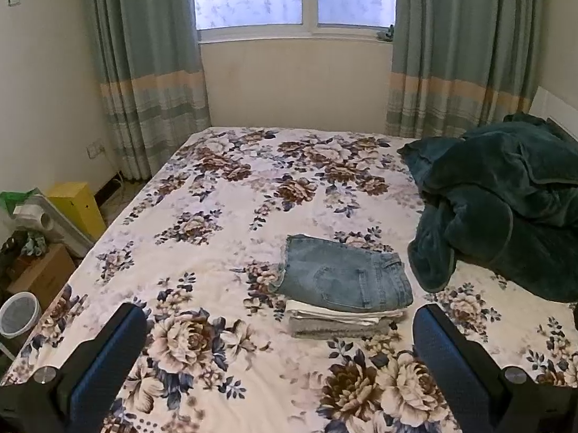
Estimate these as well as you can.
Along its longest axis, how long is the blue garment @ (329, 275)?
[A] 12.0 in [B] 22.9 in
[A]
